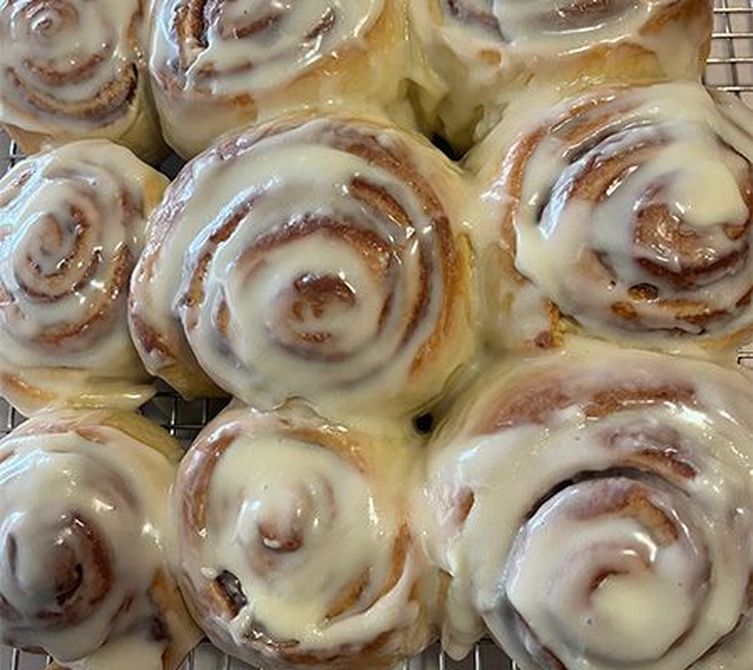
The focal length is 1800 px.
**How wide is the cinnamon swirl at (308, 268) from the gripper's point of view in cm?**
~10.0 cm.

